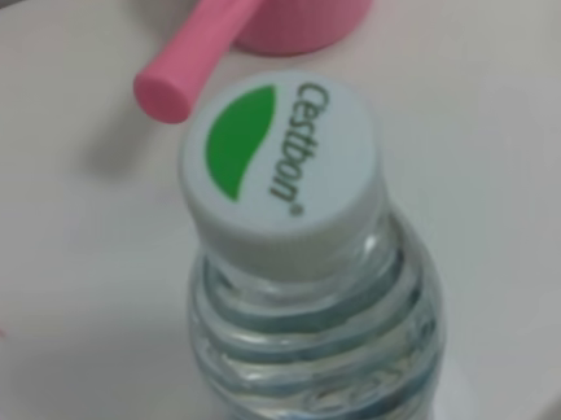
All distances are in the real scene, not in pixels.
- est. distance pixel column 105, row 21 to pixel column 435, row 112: 186 millimeters
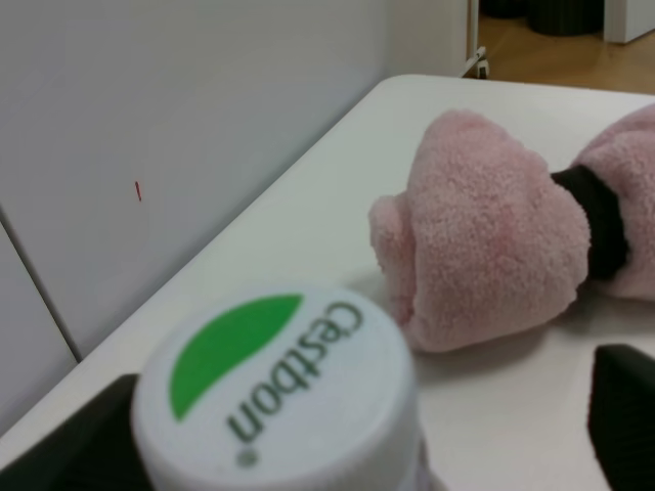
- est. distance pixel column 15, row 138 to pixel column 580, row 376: 300 millimeters
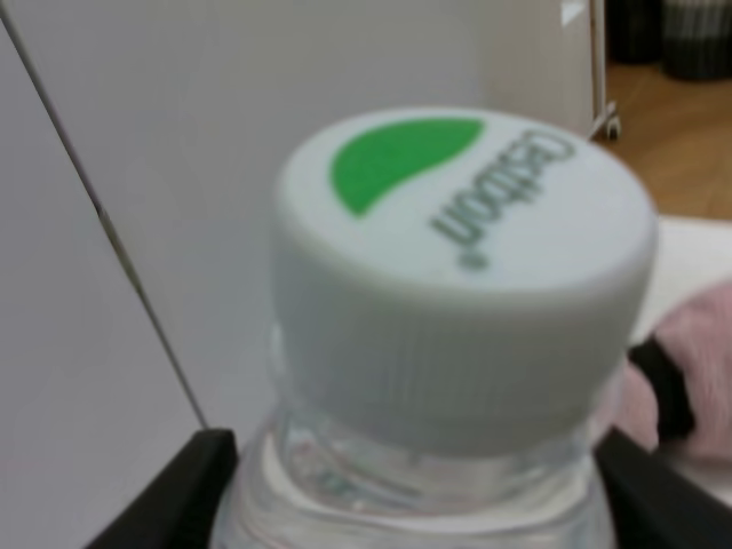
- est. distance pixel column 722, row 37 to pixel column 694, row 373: 1937 millimeters
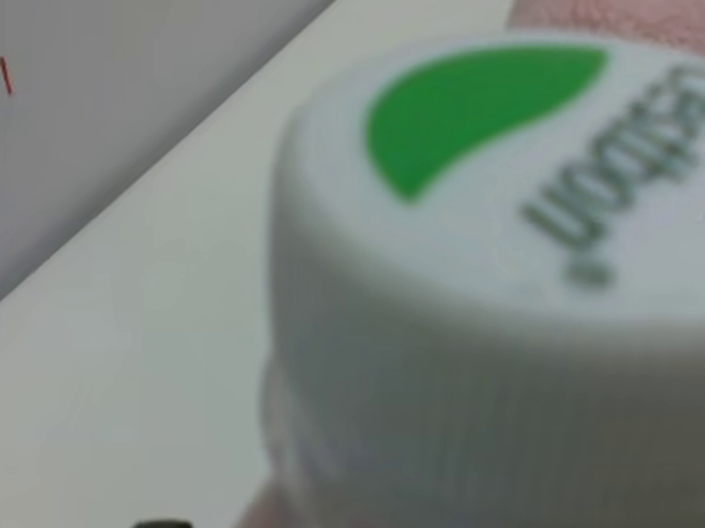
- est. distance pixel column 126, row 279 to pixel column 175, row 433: 80 millimeters
